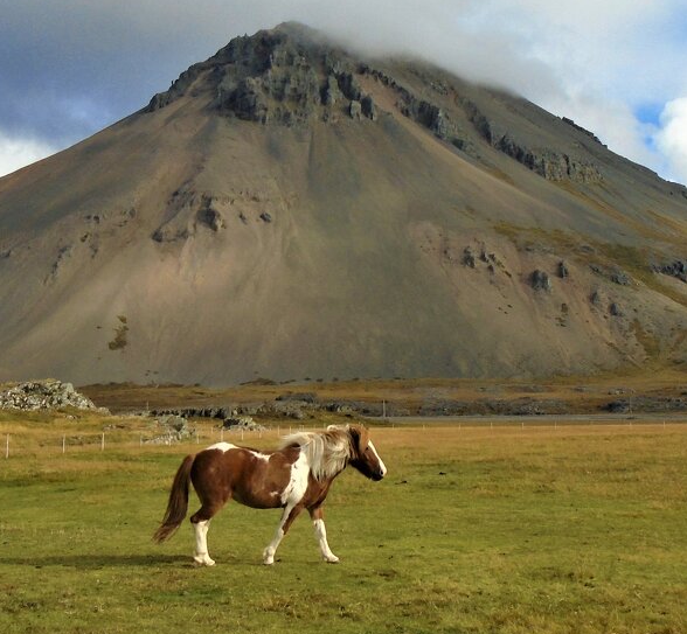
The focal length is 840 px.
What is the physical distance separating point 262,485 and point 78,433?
4989 cm

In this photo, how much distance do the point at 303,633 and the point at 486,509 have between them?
16399 mm

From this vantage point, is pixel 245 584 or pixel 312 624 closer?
pixel 312 624

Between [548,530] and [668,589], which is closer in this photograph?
[668,589]

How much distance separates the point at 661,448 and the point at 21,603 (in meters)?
43.4

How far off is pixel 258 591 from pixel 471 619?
4072 mm

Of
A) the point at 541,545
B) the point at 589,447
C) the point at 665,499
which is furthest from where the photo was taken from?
the point at 589,447

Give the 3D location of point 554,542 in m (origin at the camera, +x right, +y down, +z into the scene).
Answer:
(5.31, 5.70, 21.28)

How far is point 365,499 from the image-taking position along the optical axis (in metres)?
31.2

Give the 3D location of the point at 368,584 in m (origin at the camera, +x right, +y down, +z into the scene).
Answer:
(0.47, 5.11, 15.92)

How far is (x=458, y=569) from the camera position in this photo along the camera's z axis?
17.4 m

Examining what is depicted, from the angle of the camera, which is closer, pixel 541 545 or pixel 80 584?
pixel 80 584

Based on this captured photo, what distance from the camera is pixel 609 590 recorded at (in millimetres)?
15309

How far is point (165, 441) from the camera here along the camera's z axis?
60.1 m

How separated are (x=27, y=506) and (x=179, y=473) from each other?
14.6 metres

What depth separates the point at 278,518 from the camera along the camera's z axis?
88.7ft

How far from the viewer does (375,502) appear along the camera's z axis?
3024 centimetres

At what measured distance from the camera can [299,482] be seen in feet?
59.2

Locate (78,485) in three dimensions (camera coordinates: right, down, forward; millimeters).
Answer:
(-11540, 7353, 35948)

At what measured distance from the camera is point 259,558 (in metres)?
18.8

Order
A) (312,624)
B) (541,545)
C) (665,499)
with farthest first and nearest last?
(665,499) → (541,545) → (312,624)

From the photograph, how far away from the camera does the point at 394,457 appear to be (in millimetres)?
48284

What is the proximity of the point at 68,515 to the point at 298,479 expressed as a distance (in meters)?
12.6
